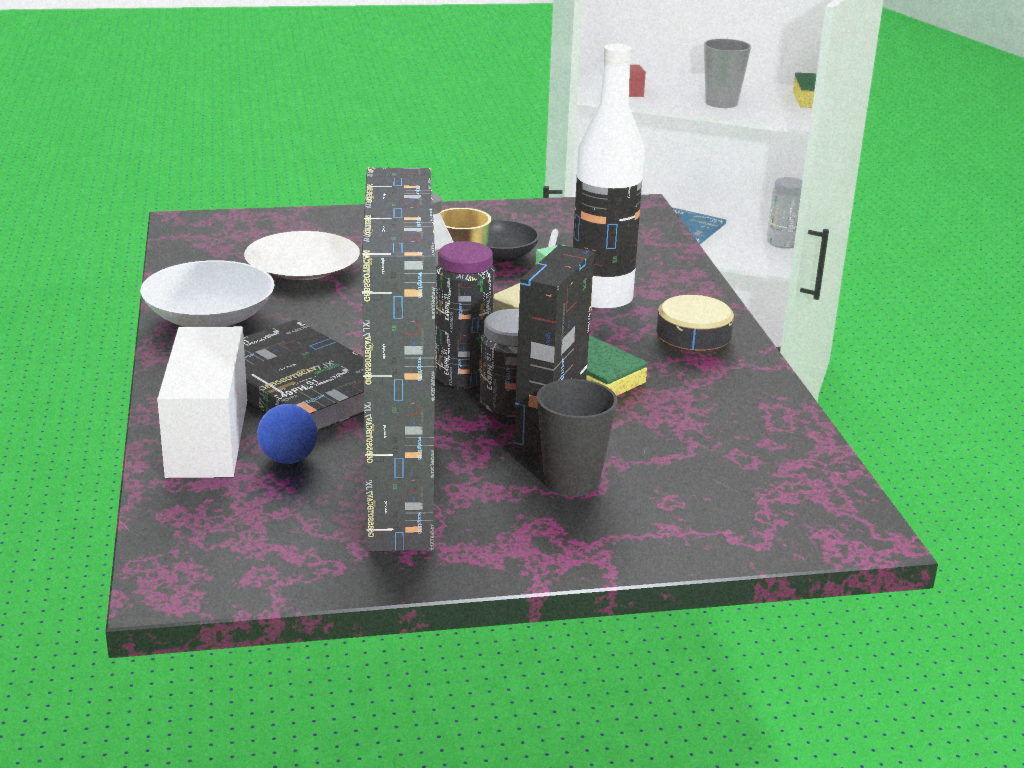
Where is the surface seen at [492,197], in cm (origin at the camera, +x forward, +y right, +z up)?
(403.8, -5.4, 51.4)

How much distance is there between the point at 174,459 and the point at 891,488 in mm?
1735

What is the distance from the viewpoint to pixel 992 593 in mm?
2466

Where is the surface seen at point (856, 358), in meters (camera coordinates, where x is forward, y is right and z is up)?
(3.231, 0.760, 0.056)

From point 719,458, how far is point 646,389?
0.498 ft

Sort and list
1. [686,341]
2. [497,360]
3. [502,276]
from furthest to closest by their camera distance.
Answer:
[502,276] > [686,341] > [497,360]

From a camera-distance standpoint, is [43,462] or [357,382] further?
[43,462]

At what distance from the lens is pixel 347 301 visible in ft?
5.66

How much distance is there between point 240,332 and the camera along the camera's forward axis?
1.45 m

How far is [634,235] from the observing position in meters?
1.71

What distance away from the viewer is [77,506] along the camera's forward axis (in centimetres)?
261.2

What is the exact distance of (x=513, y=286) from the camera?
1.72 m

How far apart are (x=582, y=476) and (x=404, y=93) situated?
12.114 ft

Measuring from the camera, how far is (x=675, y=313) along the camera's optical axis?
1643 mm

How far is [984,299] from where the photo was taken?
11.596ft

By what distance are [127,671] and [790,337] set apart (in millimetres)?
1255

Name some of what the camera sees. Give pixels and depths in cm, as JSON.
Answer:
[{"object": "bowl", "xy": [511, 239], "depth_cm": 189.1}, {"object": "can", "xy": [695, 323], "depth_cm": 162.1}]

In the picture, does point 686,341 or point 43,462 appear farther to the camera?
point 43,462
